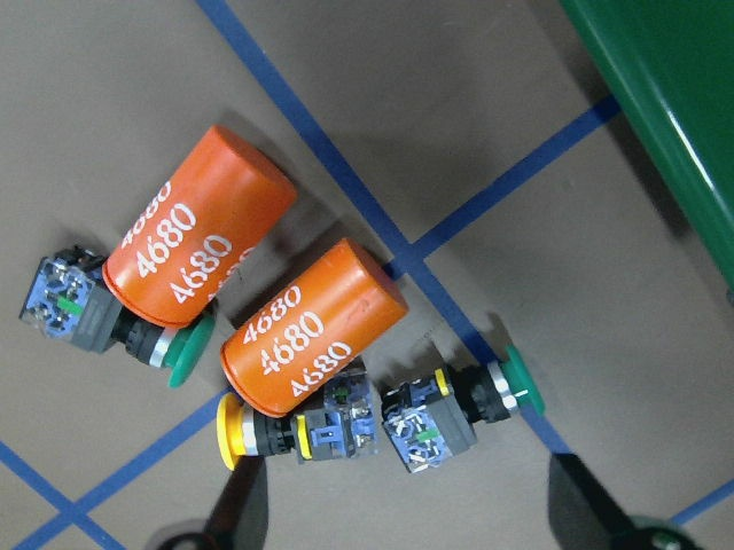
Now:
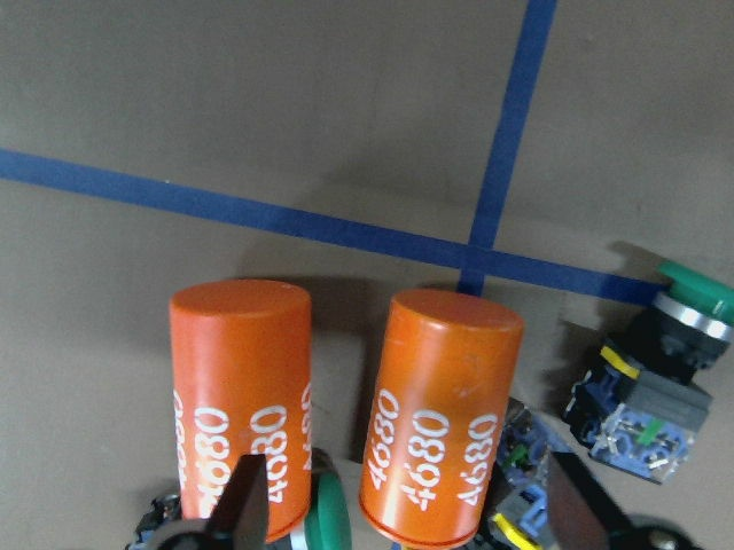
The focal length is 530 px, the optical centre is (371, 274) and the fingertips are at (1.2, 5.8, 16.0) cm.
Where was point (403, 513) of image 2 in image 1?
[249, 368]
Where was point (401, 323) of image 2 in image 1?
[340, 254]
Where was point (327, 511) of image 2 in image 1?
[195, 340]
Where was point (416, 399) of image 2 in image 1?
[313, 304]
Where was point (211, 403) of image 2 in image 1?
[192, 207]
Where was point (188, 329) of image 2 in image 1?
[213, 151]
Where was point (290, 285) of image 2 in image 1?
[287, 179]
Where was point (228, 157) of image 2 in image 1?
[313, 69]
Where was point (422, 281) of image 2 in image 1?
[366, 244]
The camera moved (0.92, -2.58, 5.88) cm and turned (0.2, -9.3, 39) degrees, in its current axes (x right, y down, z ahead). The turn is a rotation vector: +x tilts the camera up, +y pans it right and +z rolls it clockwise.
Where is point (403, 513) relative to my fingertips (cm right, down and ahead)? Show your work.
In image 1: (249, 368)
Lens distortion: small
With the camera's turn undone = (249, 368) rotated by (-0.2, 9.3, -39) degrees = (416, 396)
Parallax in y = 396 - 513 = -117 px
Pixels from centre = 396 - 274 = 122 px
Depth = (focal length * move down - pixels from centre * move ahead) / parallax = (530 * (-2.58) - 122 * 5.88) / (-117) = (-1367.4 - 717.36) / (-117) = -2084.76 / (-117) = 17.8 cm
Right of the camera = (x - centre x) * depth / focal length = (403 - 371) * 17.8 / 530 = 1.1 cm
Down from the camera = (y - centre y) * depth / focal length = (513 - 274) * 17.8 / 530 = 8.0 cm
From the fingertips = (right, down, depth) - fingertips = (1.1, 8.0, 17.8) - (1.2, 5.8, 16.0) = (-0.1, 2.2, 1.8) cm
Would closing now pinch that exact spot? no
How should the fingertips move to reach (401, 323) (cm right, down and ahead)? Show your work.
In image 1: (340, 254)
Lens distortion: small
With the camera's turn undone = (340, 254) rotated by (-0.2, 9.3, -39) degrees = (415, 251)
Parallax in y = 251 - 323 = -72 px
Pixels from centre = 251 - 274 = -23 px
Depth = (focal length * move down - pixels from centre * move ahead) / parallax = (530 * (-2.58) - (-23) * 5.88) / (-72) = (-1367.4 - (-135.24)) / (-72) = -1232.16 / (-72) = 17.1 cm
Right of the camera = (x - centre x) * depth / focal length = (401 - 371) * 17.1 / 530 = 1.0 cm
Down from the camera = (y - centre y) * depth / focal length = (323 - 274) * 17.1 / 530 = 1.6 cm
From the fingertips = (right, down, depth) - fingertips = (1.0, 1.6, 17.1) - (1.2, 5.8, 16.0) = (-0.2, -4.2, 1.1) cm
Would closing now pinch that exact spot? no
